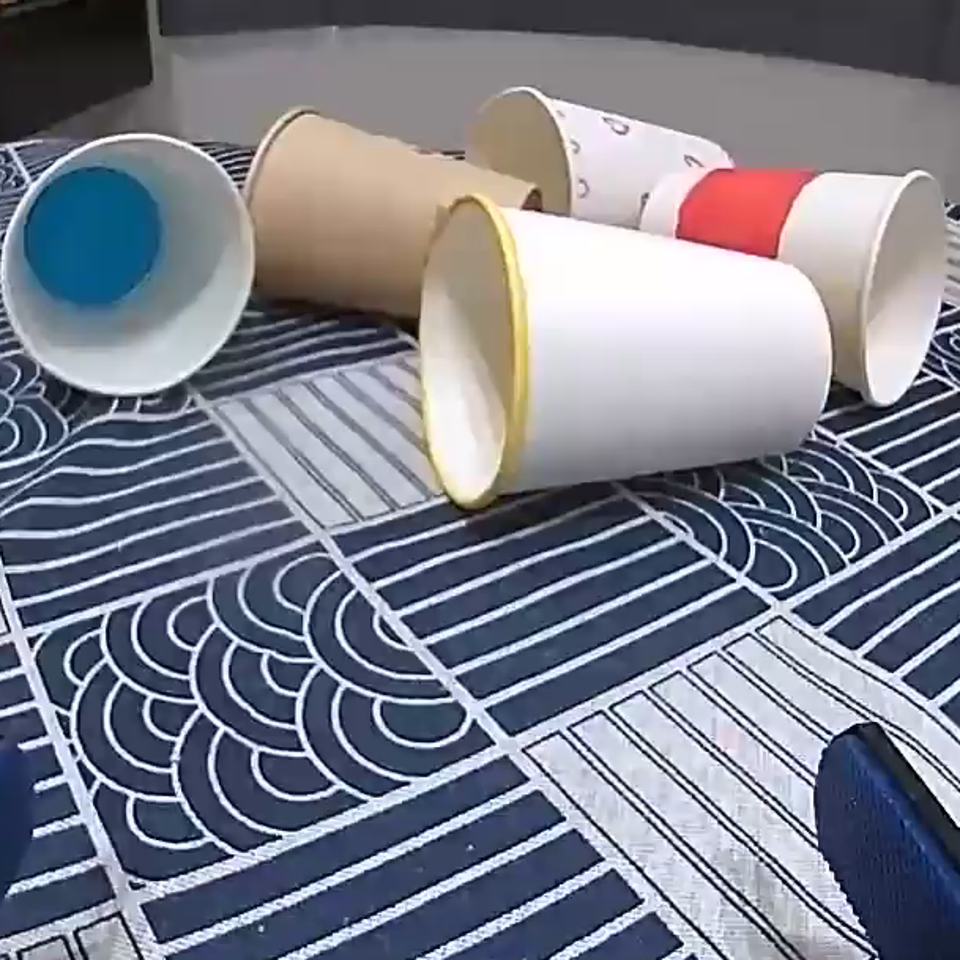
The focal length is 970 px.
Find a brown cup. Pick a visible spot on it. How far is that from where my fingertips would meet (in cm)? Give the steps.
Where the fingertips would meet: pixel (417, 733), depth ≈ 12.9 cm
Brown cup: pixel (349, 202), depth ≈ 29.7 cm
Forward = object depth − fingertip depth = 29.7 − 12.9 = 16.8 cm
Right of the fingertips ≈ -2.0 cm
Down from the fingertips ≈ -11.9 cm
Total distance = √(forward² + right² + down²) = √(16.8² + (-2.0)² + (-11.9)²) = 20.7 cm
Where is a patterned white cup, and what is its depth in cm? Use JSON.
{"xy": [593, 167], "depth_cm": 30.9}
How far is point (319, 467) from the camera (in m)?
0.25
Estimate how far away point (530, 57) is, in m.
1.00
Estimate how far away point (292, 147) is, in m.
0.30
